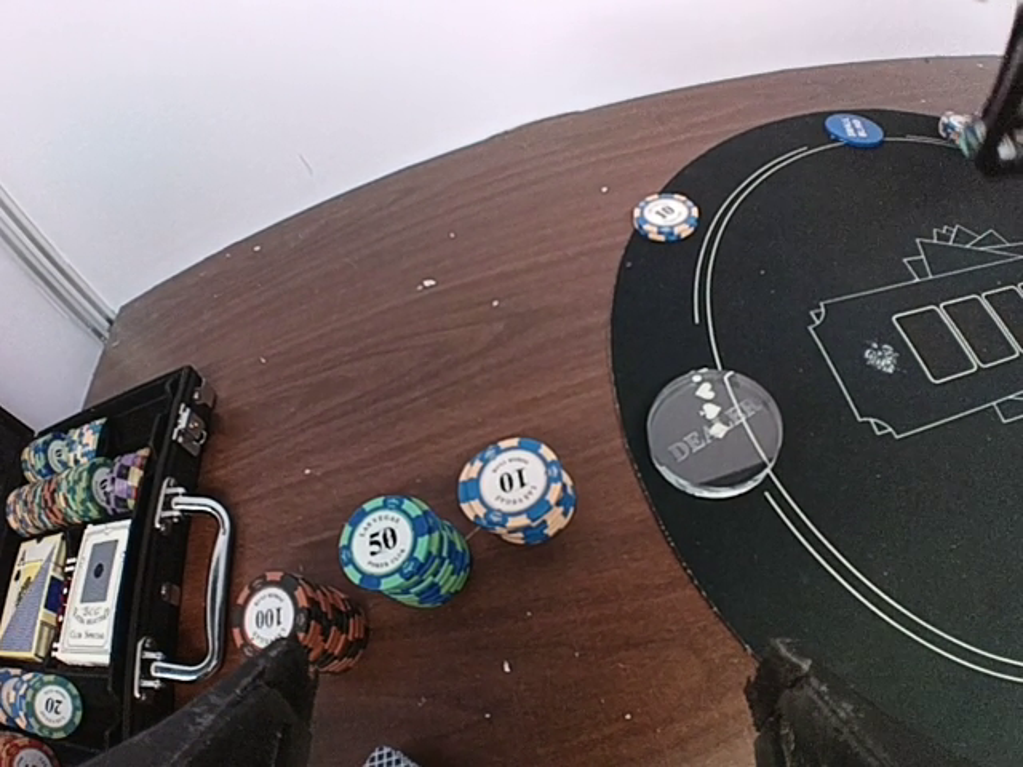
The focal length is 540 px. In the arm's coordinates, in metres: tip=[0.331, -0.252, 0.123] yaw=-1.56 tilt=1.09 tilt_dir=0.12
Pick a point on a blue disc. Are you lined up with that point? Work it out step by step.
Blue disc: pixel (857, 131)
Spot straight below the gripper: (592, 712)
Error right in the image: about 0.243 m
Error up in the image: about 0.352 m
Image right, in the arm's axes = (cos(yaw), sin(yaw)) = (cos(-1.56), sin(-1.56)) = (0.011, -1.000)
Image up, in the arm's axes = (-sin(yaw), cos(yaw)) = (1.000, 0.011)
Move = error right * image right + error up * image up = 0.243 * (0.011, -1.000) + 0.352 * (1.000, 0.011) = (0.355, -0.239) m
New position = tip + move = (0.331, -0.252) + (0.355, -0.239) = (0.686, -0.491) m
Distance to move = sqrt(0.355^2 + (-0.239)^2) = 0.428 m
Lined up (within 0.02 m)? 0.428 >= 0.02, so no
